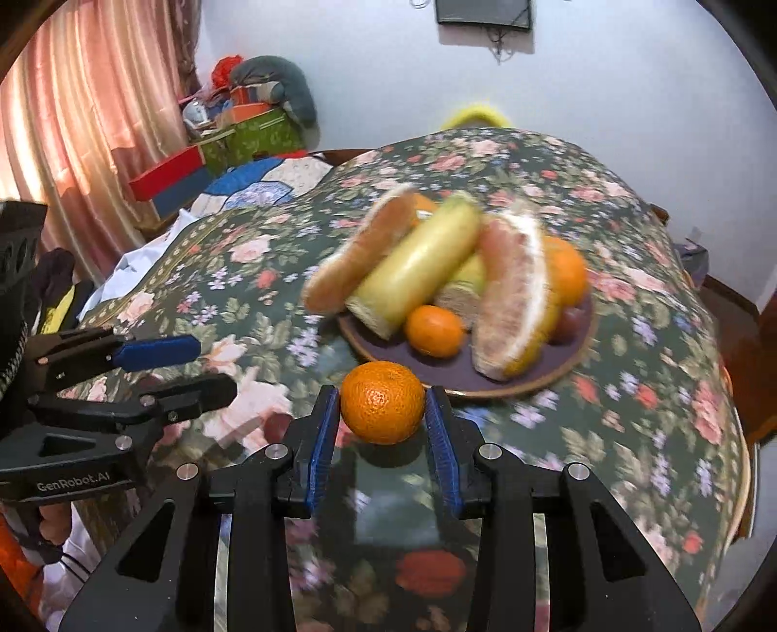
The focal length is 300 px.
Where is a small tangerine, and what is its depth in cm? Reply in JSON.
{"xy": [382, 404], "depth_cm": 10.7}
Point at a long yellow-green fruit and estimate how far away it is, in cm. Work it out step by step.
Pixel: (418, 268)
Endpoints: (400, 243), (443, 286)
Apparent size = √((443 - 400)² + (286 - 243)²) = 61 px
Real size ≈ 3.8 cm
Distance = focal length · real size / apparent size = 300 · 3.8 / 61 = 18.7 cm
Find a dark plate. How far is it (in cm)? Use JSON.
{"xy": [510, 389], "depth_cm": 14.2}
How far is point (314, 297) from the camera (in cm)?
17.2
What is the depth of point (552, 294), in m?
0.136
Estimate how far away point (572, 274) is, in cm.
16.1
